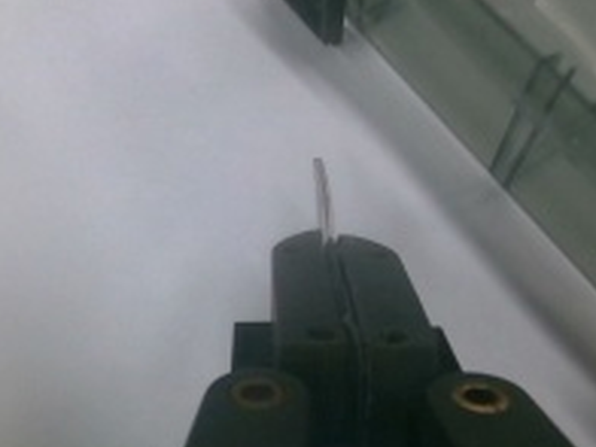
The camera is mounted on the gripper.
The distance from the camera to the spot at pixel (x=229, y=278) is 137 mm.
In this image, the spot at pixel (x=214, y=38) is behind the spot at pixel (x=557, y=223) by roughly 32 mm.
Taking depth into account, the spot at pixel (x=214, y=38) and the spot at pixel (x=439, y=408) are 116 mm apart.
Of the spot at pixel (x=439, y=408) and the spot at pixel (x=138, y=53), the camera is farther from the spot at pixel (x=138, y=53).
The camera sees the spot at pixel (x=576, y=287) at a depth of 130 mm.
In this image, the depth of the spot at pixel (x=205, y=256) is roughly 139 mm.
